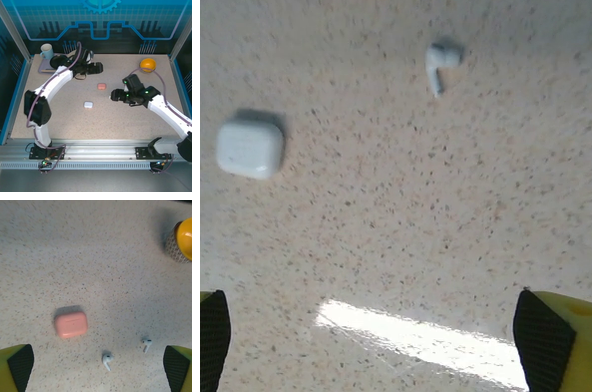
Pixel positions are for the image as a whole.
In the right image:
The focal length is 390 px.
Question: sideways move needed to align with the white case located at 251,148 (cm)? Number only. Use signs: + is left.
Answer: +8.9

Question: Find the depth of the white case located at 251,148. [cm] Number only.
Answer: 29.7

